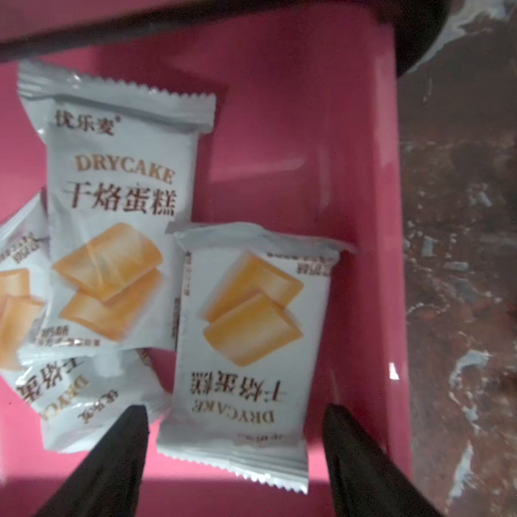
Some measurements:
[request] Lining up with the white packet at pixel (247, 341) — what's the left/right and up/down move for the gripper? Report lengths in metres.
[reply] Move 0.00 metres to the right and 0.03 metres up.
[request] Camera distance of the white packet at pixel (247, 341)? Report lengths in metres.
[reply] Around 0.08 metres.
